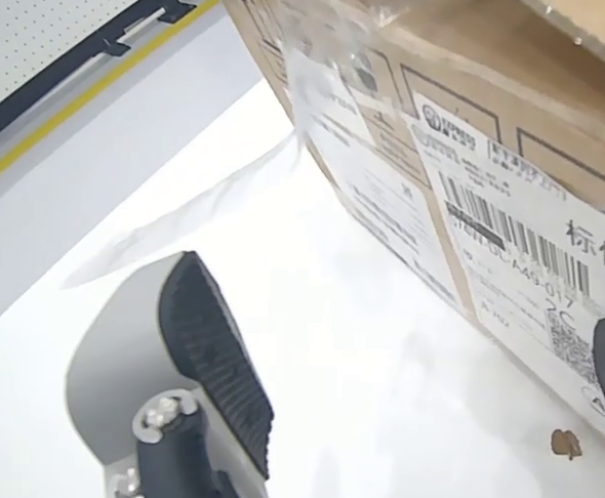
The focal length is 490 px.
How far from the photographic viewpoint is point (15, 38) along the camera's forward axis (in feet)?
6.832

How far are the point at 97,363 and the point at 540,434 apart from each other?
0.545 ft

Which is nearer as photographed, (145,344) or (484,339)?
(145,344)

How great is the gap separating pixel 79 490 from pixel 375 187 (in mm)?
219

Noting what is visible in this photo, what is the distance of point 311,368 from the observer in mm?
259

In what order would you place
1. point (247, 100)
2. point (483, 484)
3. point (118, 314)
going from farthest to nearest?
point (247, 100), point (483, 484), point (118, 314)

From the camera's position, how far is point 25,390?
342 mm

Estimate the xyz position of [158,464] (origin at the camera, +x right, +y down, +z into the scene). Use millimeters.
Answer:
(-23, 35, 87)

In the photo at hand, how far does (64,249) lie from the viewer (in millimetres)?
1616

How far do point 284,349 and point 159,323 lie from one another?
173 mm

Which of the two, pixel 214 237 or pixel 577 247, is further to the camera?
pixel 214 237

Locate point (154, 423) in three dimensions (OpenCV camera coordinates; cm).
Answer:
(-2.5, 3.1, 9.4)

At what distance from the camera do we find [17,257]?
5.550 feet

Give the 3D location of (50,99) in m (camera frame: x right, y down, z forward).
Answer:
(-0.952, -0.576, 2.238)

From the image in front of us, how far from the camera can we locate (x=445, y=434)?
206 mm

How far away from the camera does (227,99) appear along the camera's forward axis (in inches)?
69.42

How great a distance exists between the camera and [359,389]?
0.239m

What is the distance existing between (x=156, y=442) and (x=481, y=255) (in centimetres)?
10.6

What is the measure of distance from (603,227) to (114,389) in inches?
4.00

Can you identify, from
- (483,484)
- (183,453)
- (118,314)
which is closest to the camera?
(183,453)

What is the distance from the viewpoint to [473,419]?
204 mm

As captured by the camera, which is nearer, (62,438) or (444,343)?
(444,343)

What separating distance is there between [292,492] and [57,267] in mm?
258
